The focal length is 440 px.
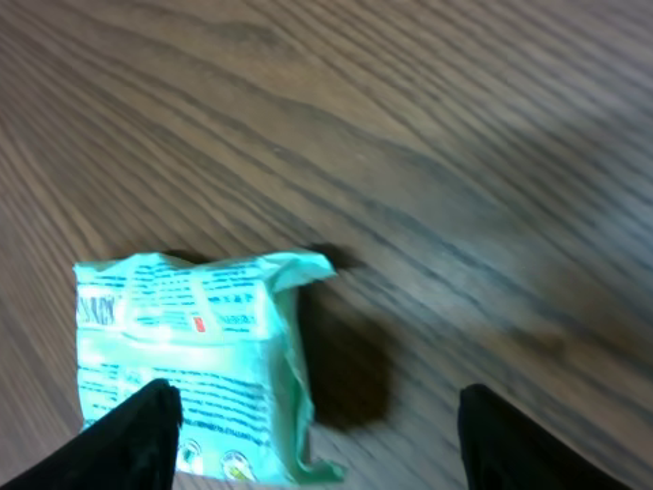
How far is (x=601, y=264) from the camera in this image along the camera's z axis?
118mm

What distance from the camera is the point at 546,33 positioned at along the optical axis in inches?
4.89

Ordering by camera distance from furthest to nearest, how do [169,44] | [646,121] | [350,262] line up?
[169,44] → [350,262] → [646,121]

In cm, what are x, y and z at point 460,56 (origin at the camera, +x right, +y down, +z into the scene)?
(4.1, -5.8, 13.4)

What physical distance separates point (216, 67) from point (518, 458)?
165mm

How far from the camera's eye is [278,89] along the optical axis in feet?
0.529

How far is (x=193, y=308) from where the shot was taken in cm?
14.7

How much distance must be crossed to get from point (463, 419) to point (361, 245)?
0.225ft

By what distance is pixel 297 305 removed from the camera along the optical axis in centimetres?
15.7

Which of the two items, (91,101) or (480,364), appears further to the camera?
(91,101)

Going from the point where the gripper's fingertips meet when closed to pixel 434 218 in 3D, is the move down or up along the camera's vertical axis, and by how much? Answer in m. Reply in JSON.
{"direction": "up", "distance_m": 0.043}

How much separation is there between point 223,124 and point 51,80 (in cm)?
11.1

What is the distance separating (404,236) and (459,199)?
0.020m

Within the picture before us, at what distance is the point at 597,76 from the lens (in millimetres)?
119

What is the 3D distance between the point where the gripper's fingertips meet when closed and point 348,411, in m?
0.059

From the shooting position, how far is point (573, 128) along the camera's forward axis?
4.78 inches

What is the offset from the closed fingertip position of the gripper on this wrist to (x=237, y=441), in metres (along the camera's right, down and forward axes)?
(-0.028, 0.027, 0.043)

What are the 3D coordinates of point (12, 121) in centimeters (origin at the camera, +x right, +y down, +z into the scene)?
(-16.3, -6.4, 22.9)

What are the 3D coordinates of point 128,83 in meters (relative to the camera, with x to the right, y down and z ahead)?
(-0.087, -0.071, 0.193)

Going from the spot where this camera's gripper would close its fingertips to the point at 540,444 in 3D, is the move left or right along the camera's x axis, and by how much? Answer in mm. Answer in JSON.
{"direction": "right", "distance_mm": 31}

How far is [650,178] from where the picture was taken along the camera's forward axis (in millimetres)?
114

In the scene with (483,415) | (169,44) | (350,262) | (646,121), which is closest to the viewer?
(483,415)

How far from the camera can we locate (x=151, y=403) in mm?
81

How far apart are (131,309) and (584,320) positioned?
14.8cm

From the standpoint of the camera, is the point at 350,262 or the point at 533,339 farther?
the point at 350,262

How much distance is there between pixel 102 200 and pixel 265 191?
0.087 m

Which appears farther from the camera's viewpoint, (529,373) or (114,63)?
(114,63)
